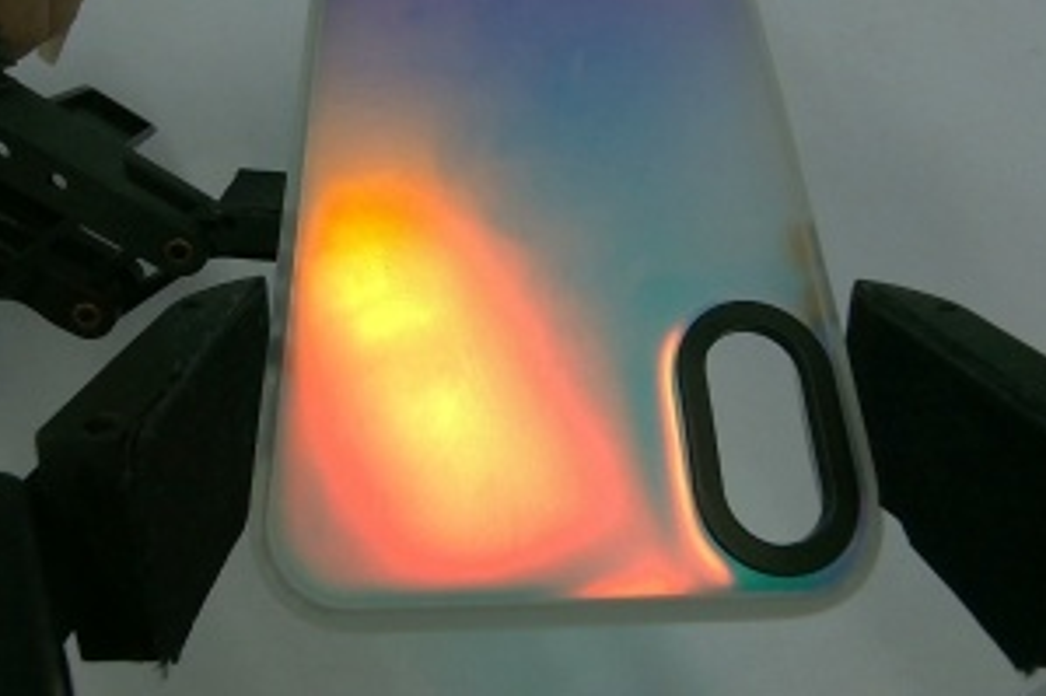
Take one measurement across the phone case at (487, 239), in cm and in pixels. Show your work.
Physical size ~ 6.1 cm
Edges: (288, 239), (813, 239)
Size in the image = 813 - 288 = 525 px
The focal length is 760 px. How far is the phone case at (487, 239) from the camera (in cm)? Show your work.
Depth = focal length * physical size / size in the image = 760 * 6.1 / 525 = 8.8 cm
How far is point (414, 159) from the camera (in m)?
0.093
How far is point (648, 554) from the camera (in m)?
0.075
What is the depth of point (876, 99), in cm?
27.6
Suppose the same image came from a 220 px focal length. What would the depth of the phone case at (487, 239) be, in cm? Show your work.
Depth = focal length * physical size / size in the image = 220 * 6.1 / 525 = 2.6 cm
